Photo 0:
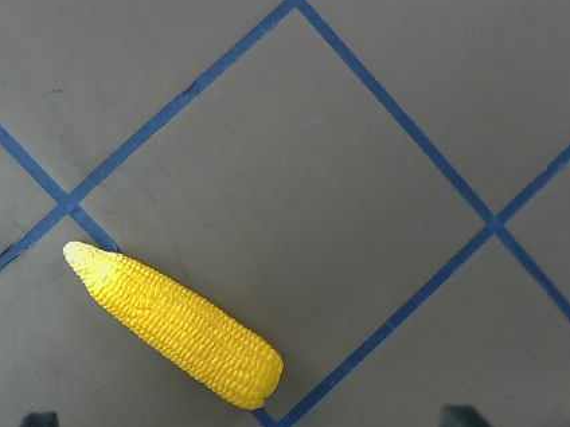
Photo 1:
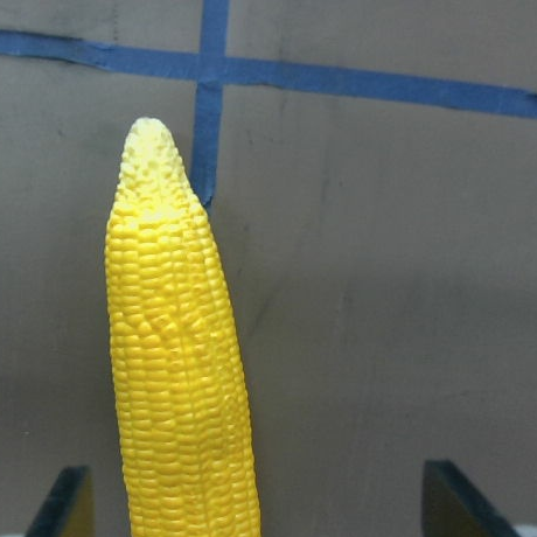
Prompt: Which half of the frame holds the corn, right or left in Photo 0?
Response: left

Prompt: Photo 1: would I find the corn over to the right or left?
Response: left

